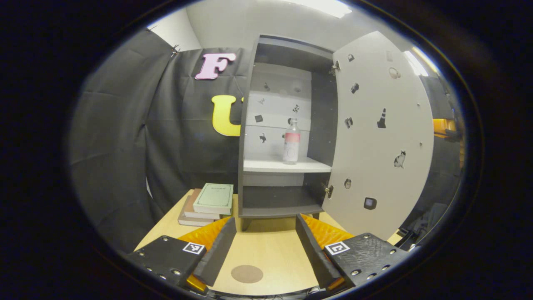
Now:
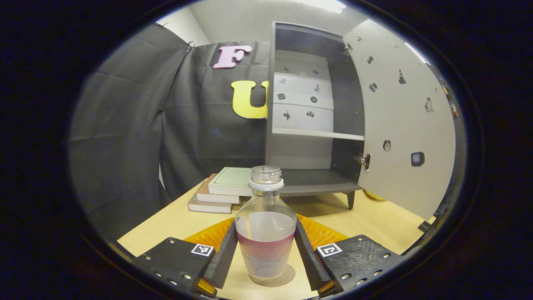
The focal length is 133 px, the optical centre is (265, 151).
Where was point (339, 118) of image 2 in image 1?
[314, 141]
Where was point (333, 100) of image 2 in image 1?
[311, 121]
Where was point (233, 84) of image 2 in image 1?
[213, 99]
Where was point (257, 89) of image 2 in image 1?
[237, 105]
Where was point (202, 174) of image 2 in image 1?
[186, 186]
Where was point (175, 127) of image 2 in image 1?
[159, 141]
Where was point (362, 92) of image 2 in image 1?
[337, 124]
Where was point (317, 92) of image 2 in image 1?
[295, 112]
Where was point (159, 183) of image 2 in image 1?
[147, 194]
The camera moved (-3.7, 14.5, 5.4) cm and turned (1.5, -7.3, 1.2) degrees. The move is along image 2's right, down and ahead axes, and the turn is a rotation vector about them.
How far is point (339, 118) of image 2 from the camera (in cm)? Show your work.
Same point in image 1: (314, 141)
Lens distortion: too large to triangulate
Depth by eye ≈ 58.7 cm
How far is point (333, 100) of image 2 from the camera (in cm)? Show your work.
Same point in image 1: (311, 121)
Lens distortion: too large to triangulate
Depth by eye ≈ 63.4 cm
